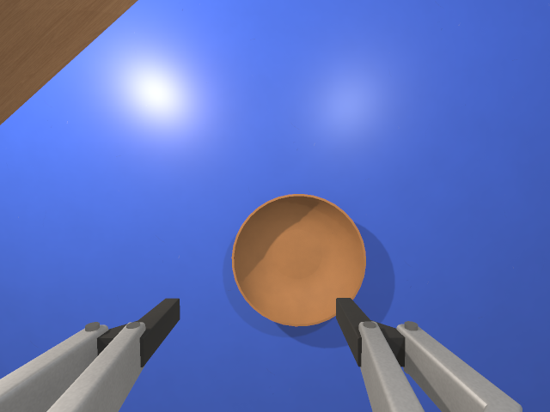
Depth-wise, along the approach, the bowl seen at 298,259 lies in front of the fingers by 0.296 metres.
In this camera frame, the fingers aim at the surface at 329,217 once they move up.
The in-plane displacement between the gripper axis and the surface at 468,141 amounts to 0.293 metres right and 0.131 metres up.
The surface at 296,318 is located 0.294 metres from the end effector's fingertips.
Relative to the end effector, the bowl seen at 298,259 falls on the right.
The approach depth from the fingertips to the surface at 329,217 is about 0.278 metres.
